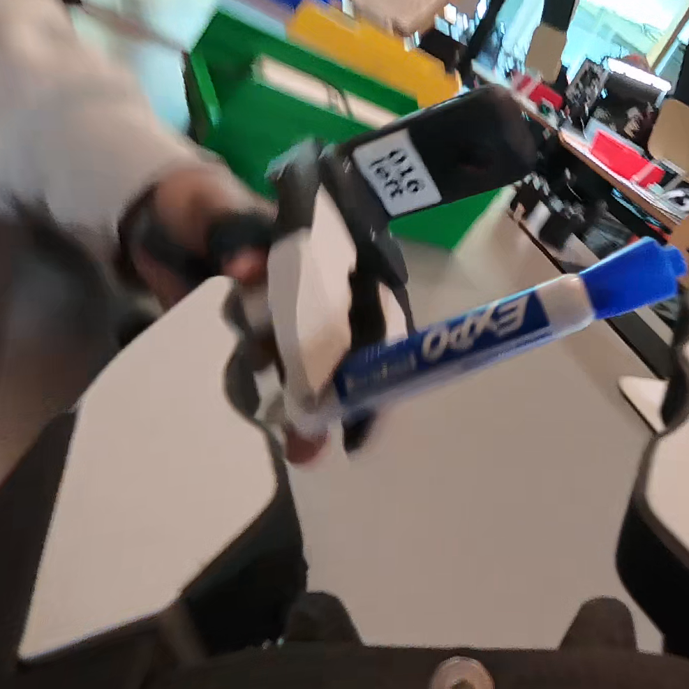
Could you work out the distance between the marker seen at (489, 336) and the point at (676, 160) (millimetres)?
2294 millimetres.
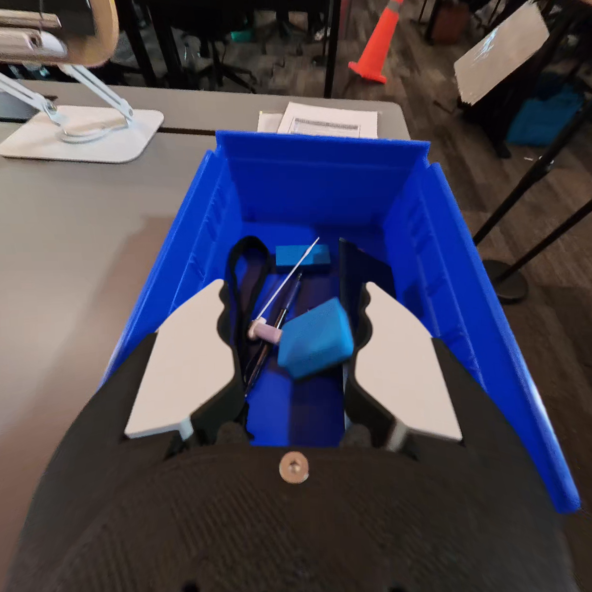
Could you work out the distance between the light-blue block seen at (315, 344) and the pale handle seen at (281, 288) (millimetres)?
103 millimetres.
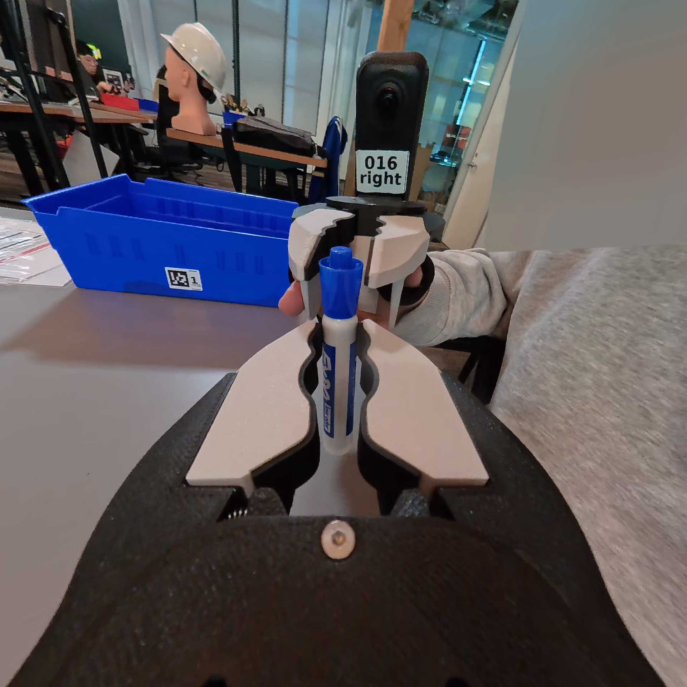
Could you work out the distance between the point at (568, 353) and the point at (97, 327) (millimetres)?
460 millimetres.
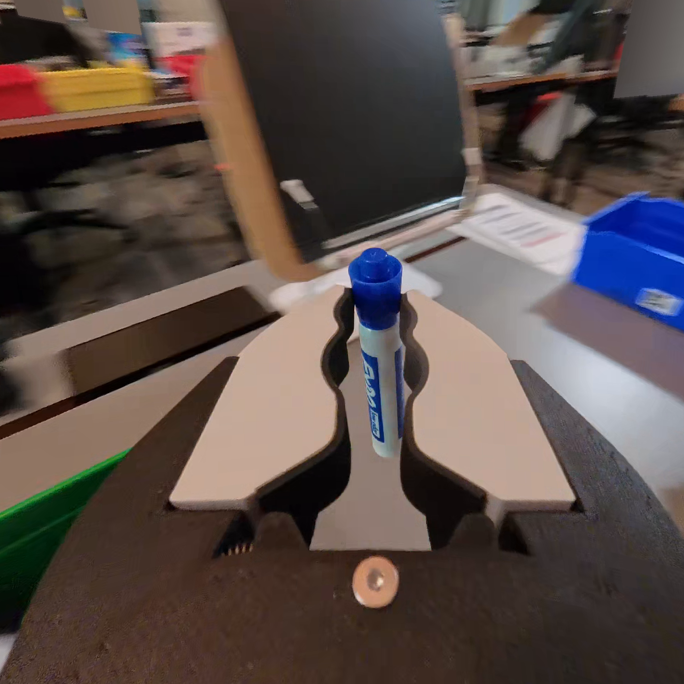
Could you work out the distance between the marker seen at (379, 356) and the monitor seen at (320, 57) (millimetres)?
372 millimetres.
